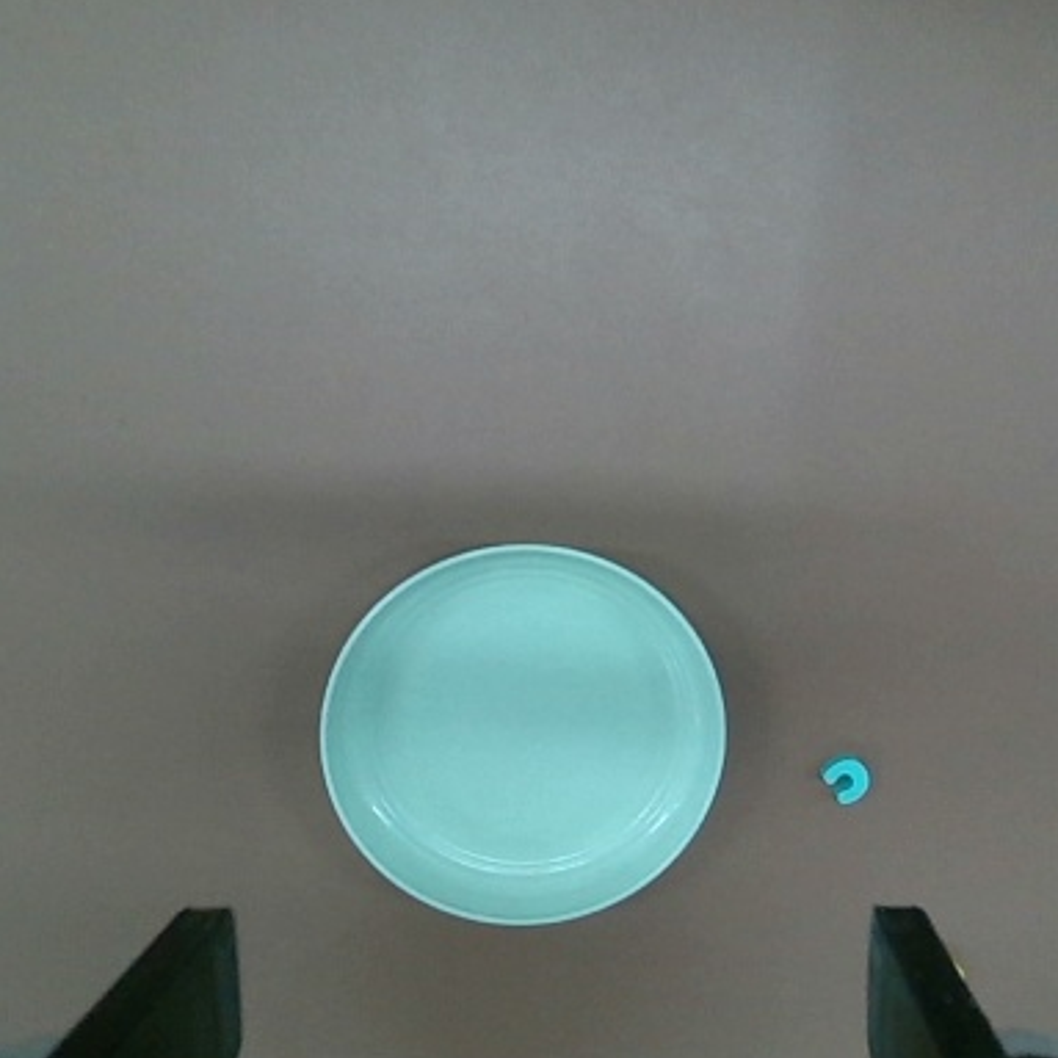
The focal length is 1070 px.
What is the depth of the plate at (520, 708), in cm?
52.4
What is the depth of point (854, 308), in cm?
52.6
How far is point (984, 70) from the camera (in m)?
0.510
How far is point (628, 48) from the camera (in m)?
0.496
